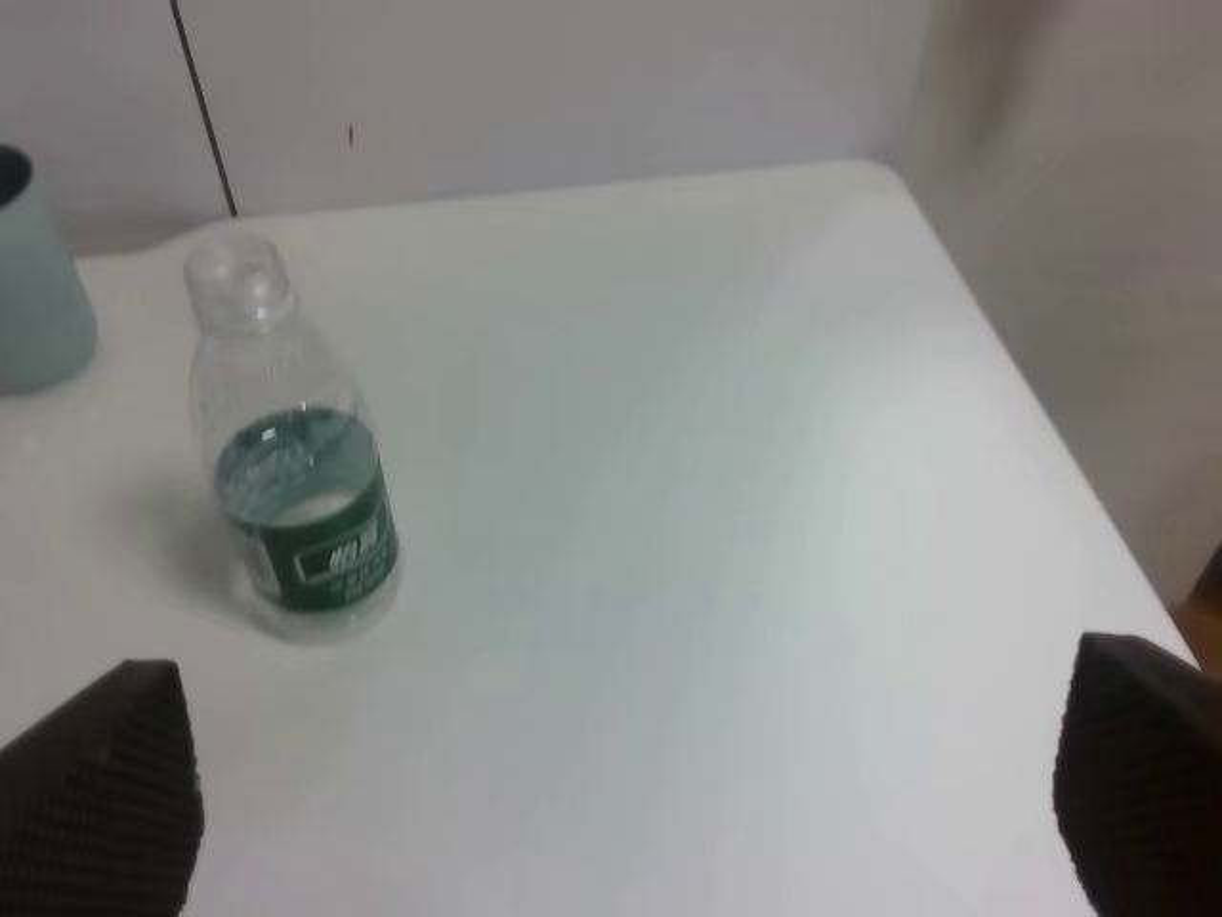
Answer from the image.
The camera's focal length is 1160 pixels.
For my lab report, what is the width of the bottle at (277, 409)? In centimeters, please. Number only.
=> 5.0
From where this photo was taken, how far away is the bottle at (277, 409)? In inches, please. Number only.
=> 13.7
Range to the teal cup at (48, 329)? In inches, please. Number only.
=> 19.3
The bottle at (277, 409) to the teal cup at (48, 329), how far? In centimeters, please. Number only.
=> 19.9
